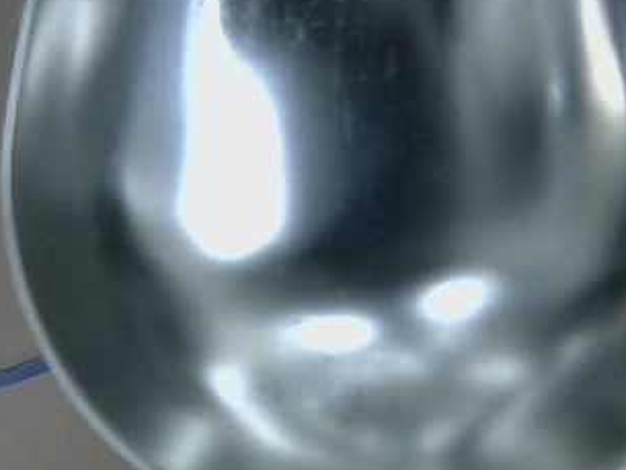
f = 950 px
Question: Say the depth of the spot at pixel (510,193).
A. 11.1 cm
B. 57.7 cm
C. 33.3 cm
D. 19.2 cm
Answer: A

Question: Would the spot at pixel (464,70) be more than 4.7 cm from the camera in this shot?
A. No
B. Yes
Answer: B

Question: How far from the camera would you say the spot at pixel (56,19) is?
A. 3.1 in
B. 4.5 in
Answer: B

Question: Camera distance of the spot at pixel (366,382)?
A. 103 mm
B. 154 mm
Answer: A

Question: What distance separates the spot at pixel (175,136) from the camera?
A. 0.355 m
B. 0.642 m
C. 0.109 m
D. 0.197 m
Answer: C

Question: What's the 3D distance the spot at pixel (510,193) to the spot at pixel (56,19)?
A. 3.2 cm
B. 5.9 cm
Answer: B

